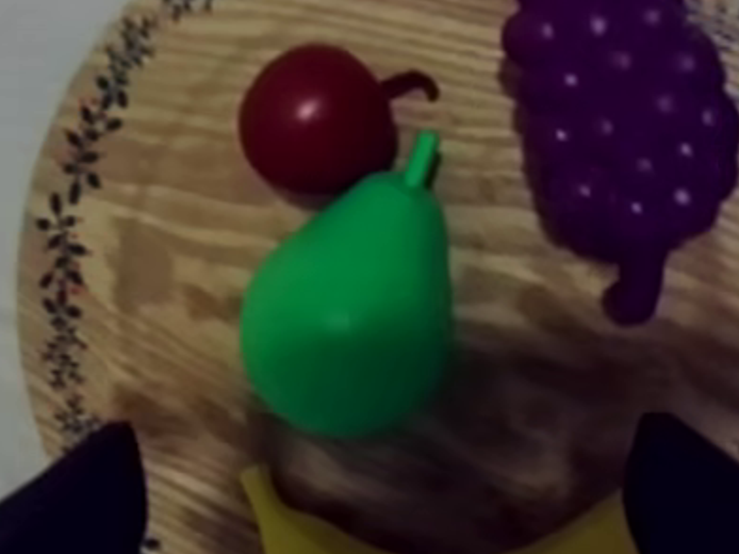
(1) Camera-to-board at (151, 251) range?
Solution: Approximately 0.286 metres.
(2) Between the pear at (349, 308) and the spot at pixel (189, 379), how much farther out is the latter?
Solution: 0.078 metres more distance.
(3) Relative to the red fruit at (310, 115), how far back does the spot at pixel (106, 164) sit?
Solution: The spot at pixel (106, 164) sits 0.065 metres further back.
(4) Could you check which is nearer to the camera, the spot at pixel (572, 366) or the spot at pixel (600, 108)?
Solution: Going with the spot at pixel (600, 108).
(5) From the camera's point of view, is the spot at pixel (594, 115) or the spot at pixel (21, 311) farther away?
Solution: the spot at pixel (21, 311)
(6) I'd like the distance from the camera to the spot at pixel (279, 379).
Solution: Estimated at 0.210 metres.
(7) In the actual world, the spot at pixel (21, 311) is how far from the board at (151, 251)?
Solution: I get 0.070 metres.
